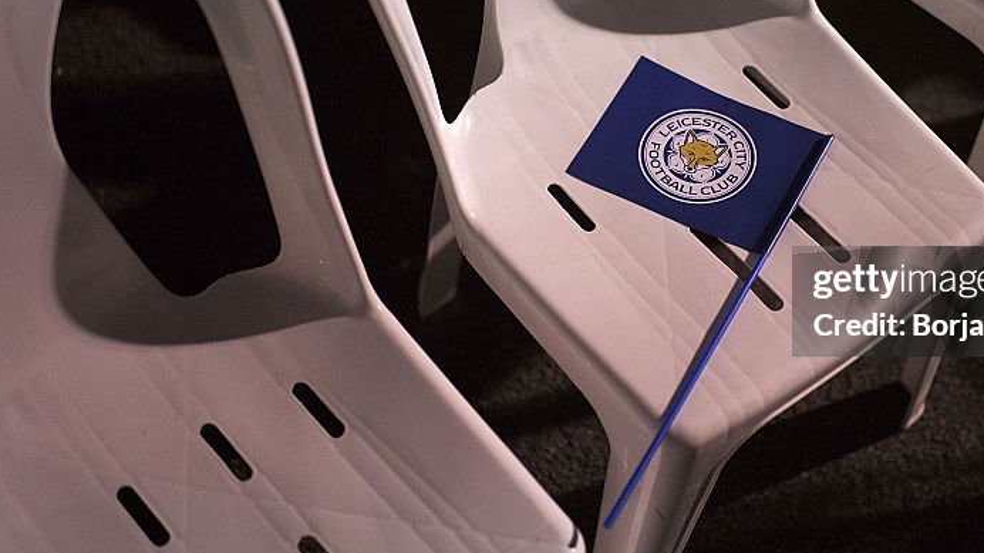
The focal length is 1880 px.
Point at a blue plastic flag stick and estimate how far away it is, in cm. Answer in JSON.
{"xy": [710, 349], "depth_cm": 142.2}
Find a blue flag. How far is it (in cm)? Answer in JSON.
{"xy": [700, 185], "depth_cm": 152.1}
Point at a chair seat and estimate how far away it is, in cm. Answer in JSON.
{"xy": [663, 252], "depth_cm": 147.7}
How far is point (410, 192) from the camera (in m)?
1.92
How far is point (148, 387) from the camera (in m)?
1.40
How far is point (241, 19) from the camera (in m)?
1.30
